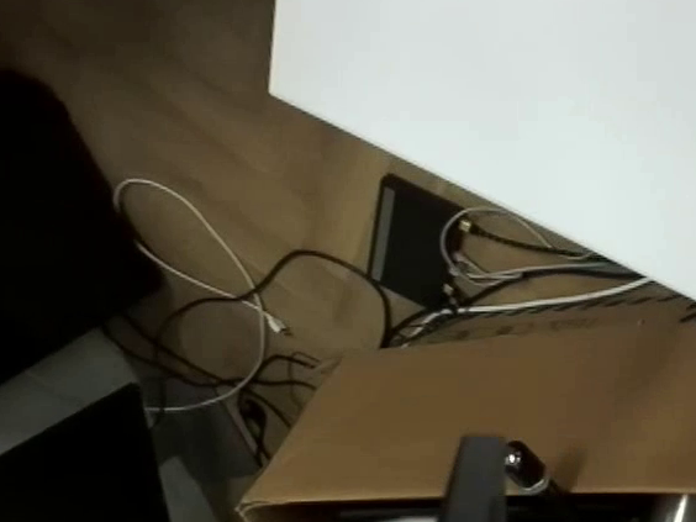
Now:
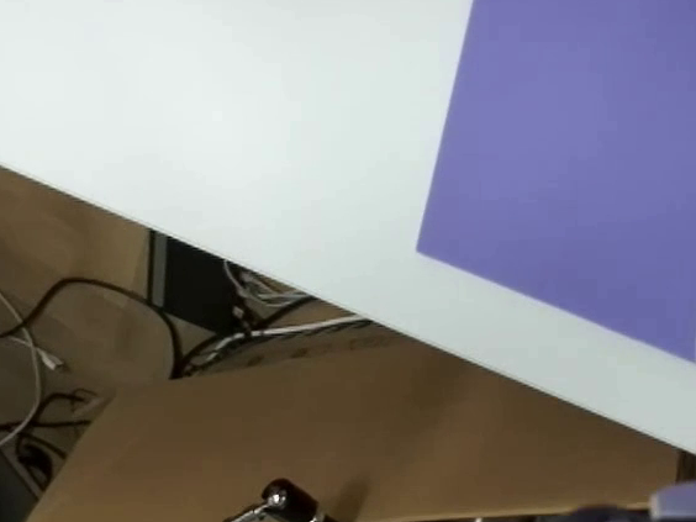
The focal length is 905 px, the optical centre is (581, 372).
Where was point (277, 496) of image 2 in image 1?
[512, 456]
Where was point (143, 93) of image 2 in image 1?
[513, 85]
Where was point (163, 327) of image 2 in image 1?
[378, 300]
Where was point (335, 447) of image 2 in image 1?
[550, 417]
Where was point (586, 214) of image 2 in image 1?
out of view
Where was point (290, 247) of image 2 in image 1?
[619, 224]
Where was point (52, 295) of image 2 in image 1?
[282, 265]
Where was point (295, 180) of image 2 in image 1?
[635, 165]
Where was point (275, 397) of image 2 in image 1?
[491, 369]
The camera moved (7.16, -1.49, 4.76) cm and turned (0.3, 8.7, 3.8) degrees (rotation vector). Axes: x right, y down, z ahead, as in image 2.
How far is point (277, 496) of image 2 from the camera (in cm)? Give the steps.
Same point in image 1: (512, 456)
Lens distortion: small
Without the rotation = (512, 456) rotated by (-0.3, -8.7, -3.8) degrees = (377, 472)
Shift in x = 377 − 277 = 100 px
Pixels from centre = 377 − 581 = -204 px
Depth = (focal length × move right − pixels from centre × move ahead) ÷ shift = (905 × 7.16 − (-204) × 4.76) ÷ 100 = (6479.8 − (-971.04)) ÷ 100 = 7450.84 ÷ 100 = 74.5 cm
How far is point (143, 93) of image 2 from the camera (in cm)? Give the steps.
Same point in image 1: (513, 85)
Lens distortion: small
Without the rotation = (513, 85) rotated by (-0.3, -8.7, -3.8) degrees = (353, 93)
Shift in x = 353 − 143 = 210 px
Pixels from centre = 353 − 581 = -228 px
Depth = (focal length × move right − pixels from centre × move ahead) ÷ shift = (905 × 7.16 − (-228) × 4.76) ÷ 210 = (6479.8 − (-1085.28)) ÷ 210 = 7565.08 ÷ 210 = 36.0 cm
